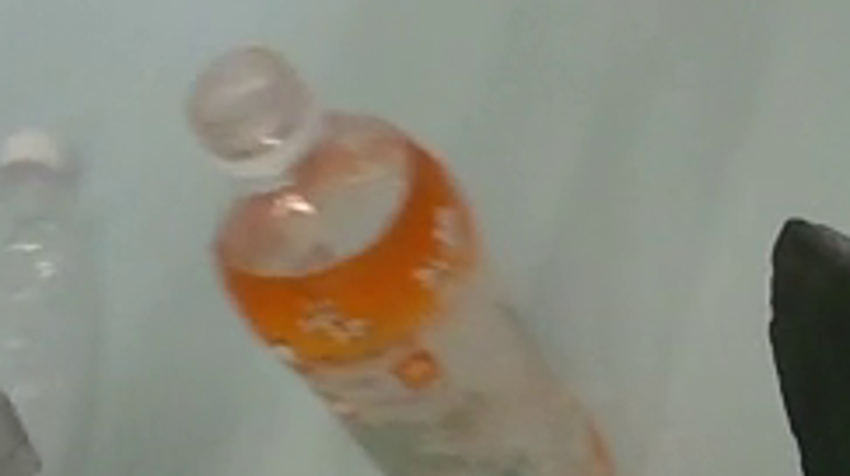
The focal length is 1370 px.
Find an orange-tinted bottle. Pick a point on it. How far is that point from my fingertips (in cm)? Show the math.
Where the fingertips would meet: pixel (368, 258), depth ≈ 14.9 cm
Orange-tinted bottle: pixel (351, 267), depth ≈ 33.0 cm
Ahead = object depth − fingertip depth = 33.0 − 14.9 = 18.1 cm
Right of the fingertips ≈ -0.6 cm
Down from the fingertips ≈ 2.3 cm
Distance = √(ahead² + right² + down²) = √(18.1² + (-0.6)² + 2.3²) = 18.3 cm
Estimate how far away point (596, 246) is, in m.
0.527
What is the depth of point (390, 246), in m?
0.331
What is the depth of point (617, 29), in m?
0.600
